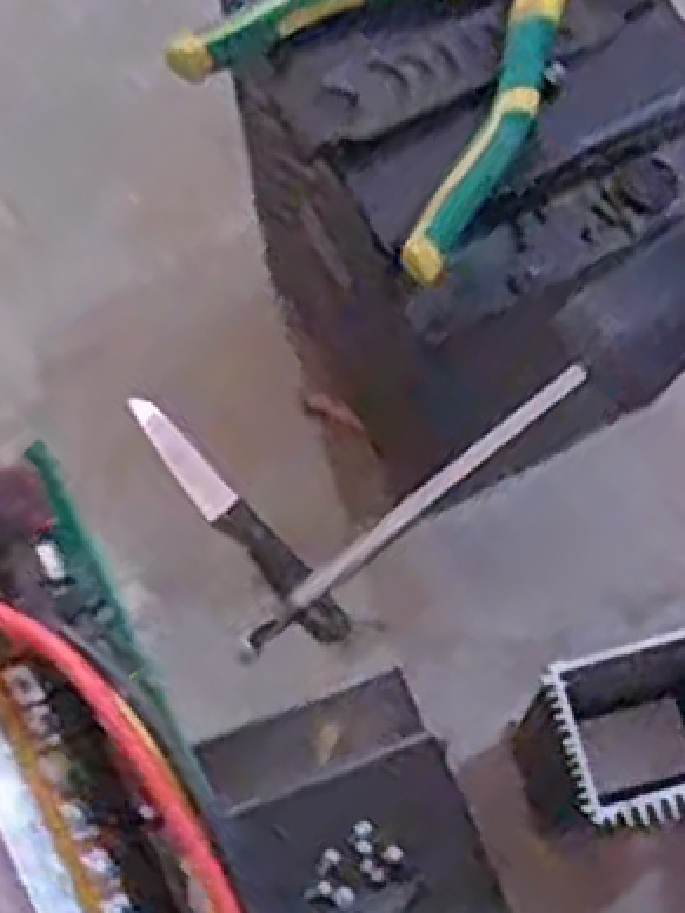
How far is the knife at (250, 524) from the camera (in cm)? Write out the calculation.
Edge pixels: (128, 403), (345, 641)
Physical size across the view: about 17.1 cm
Size in pixels = sqrt((345 - 128)^2 + (641 - 403)^2) = 322 px
Focal length: about 1560 px
Distance from the camera = focal length * physical size / size in pixels = 1560 * 17.1 / 322 = 82.8 cm
